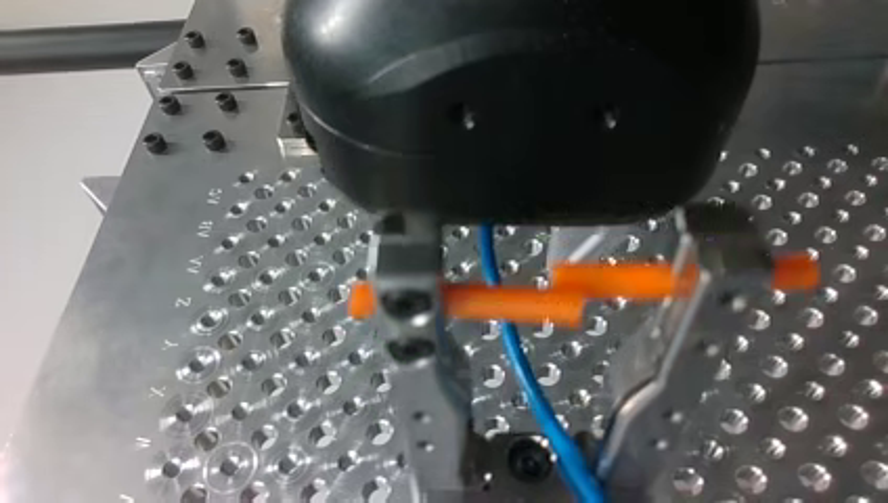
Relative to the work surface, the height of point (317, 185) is 0.0 centimetres.
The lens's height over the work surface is 20.7 centimetres.
